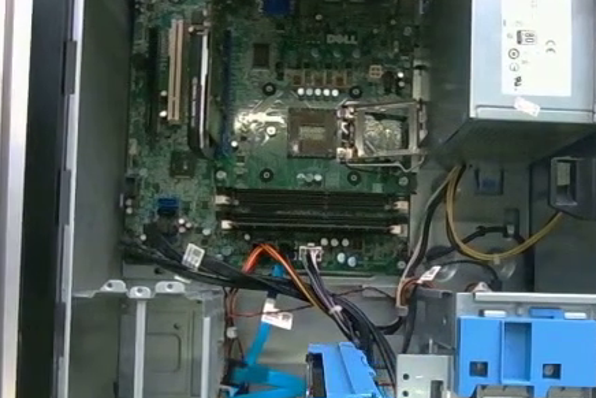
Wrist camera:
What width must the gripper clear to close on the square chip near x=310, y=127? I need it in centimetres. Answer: 4.0
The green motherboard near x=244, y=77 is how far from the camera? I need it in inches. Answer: 18.4
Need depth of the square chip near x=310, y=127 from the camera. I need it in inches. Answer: 18.3
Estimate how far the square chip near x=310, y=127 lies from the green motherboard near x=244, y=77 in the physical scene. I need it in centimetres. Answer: 7.3
